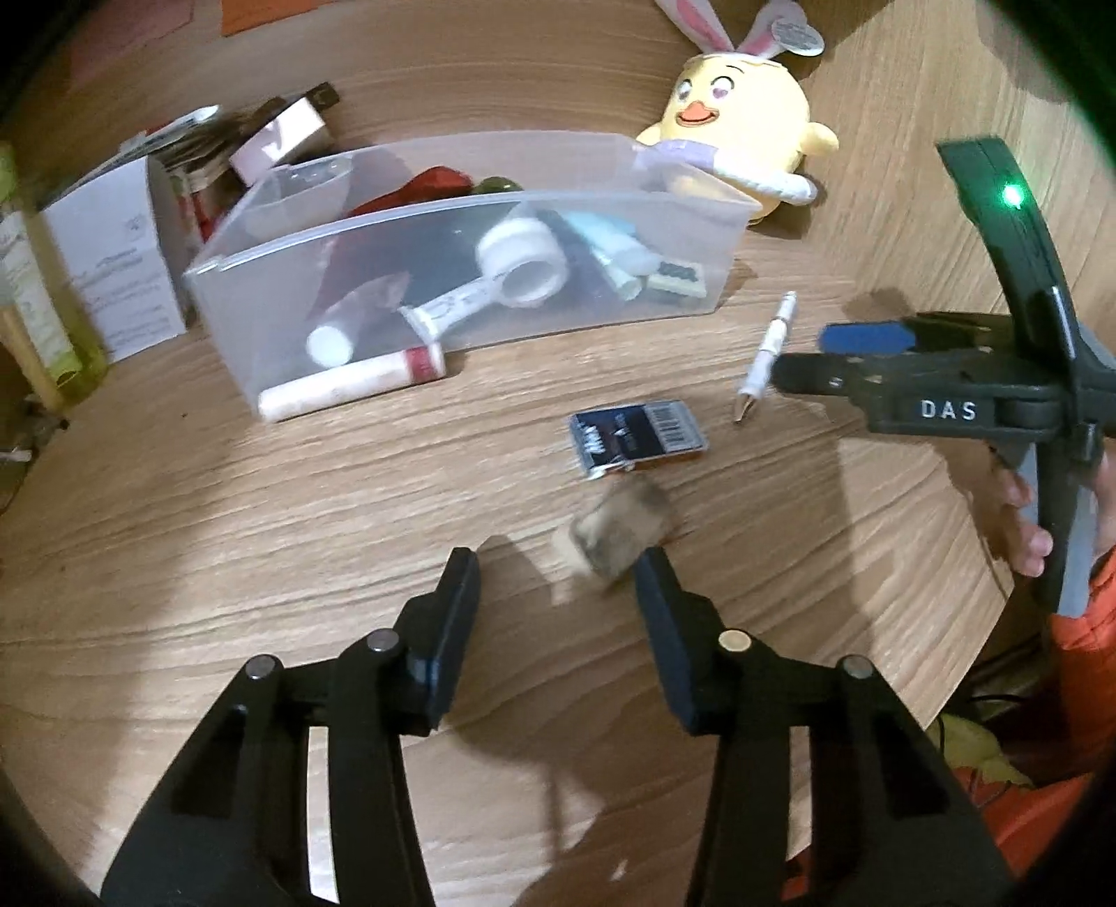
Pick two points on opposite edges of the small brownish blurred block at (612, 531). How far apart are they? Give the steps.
Actual size ≈ 4.1 cm
Opposite edges: (569, 569), (662, 488)
Size in pixels = √((662 - 569)² + (569 - 488)²) = 123 px
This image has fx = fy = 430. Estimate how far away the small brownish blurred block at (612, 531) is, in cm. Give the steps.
Depth = focal length · actual size / size in pixels = 430 · 4.1 / 123 = 14.3 cm
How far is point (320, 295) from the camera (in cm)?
13.8
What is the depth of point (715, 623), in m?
0.082
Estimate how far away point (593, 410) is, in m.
0.166
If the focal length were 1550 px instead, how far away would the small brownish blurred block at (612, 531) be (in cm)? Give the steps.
Depth = focal length · actual size / size in pixels = 1550 · 4.1 / 123 = 51.7 cm
